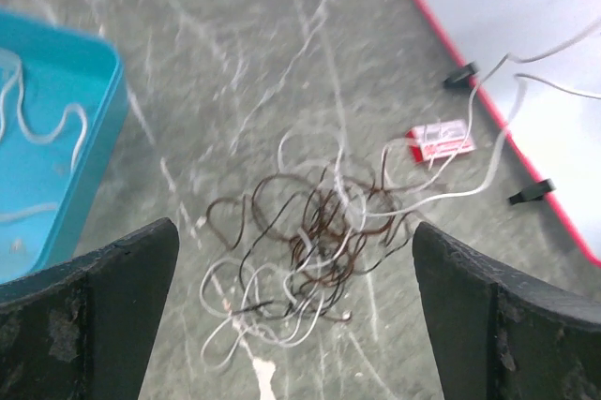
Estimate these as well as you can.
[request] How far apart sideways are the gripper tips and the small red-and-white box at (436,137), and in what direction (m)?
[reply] Just about 0.135 m to the right.
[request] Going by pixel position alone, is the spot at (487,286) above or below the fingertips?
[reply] In the camera image, the spot at (487,286) is below the fingertips.
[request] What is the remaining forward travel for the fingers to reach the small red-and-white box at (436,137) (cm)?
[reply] 22.3 cm more.
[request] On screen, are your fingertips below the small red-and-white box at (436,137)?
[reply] Yes.
